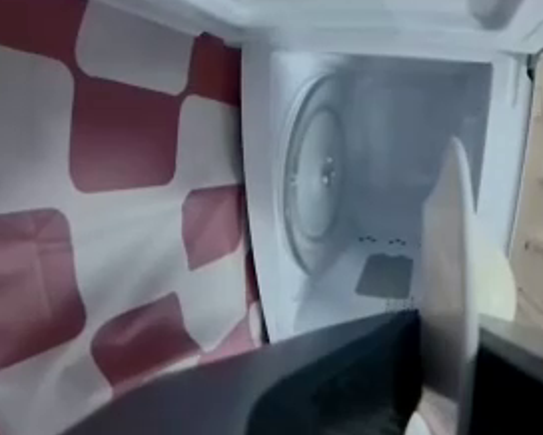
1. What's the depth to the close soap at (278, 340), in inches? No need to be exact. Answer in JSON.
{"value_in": null}
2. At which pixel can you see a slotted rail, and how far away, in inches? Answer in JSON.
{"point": null, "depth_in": null}
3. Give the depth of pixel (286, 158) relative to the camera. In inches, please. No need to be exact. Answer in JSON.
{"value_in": 12}
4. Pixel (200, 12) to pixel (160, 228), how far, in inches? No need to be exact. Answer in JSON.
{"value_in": 6}
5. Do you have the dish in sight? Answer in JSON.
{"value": true}
